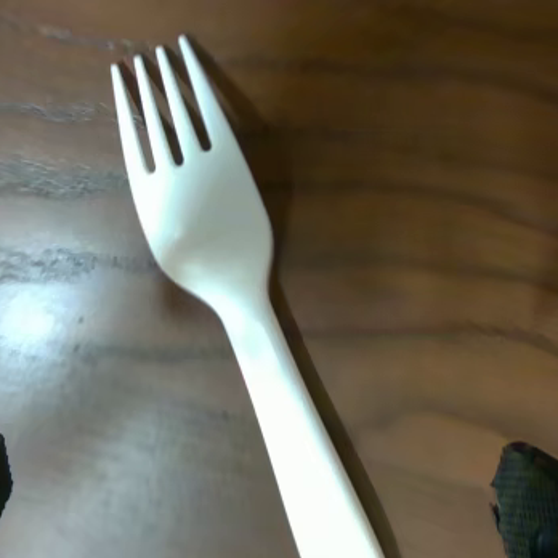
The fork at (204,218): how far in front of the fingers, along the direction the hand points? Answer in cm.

Roughly 3.2 centimeters.

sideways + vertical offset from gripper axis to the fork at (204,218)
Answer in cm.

Left by 0.9 centimeters and up by 3.9 centimeters.

